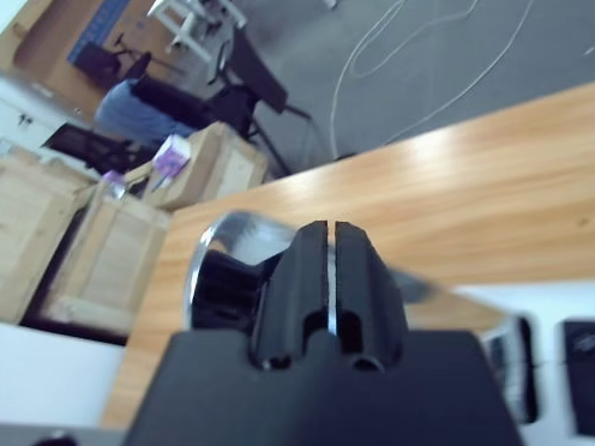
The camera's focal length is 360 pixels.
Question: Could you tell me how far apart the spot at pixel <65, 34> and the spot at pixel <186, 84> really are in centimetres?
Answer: 121cm

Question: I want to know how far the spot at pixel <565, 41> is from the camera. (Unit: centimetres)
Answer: 132cm

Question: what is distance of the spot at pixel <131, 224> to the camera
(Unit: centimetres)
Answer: 118cm

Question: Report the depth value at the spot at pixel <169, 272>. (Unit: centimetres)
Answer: 87cm

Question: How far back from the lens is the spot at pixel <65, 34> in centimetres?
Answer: 376cm

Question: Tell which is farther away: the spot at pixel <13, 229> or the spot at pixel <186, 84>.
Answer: the spot at pixel <186, 84>

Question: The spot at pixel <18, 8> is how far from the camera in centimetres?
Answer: 355cm

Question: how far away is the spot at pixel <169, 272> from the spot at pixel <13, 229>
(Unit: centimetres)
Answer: 51cm

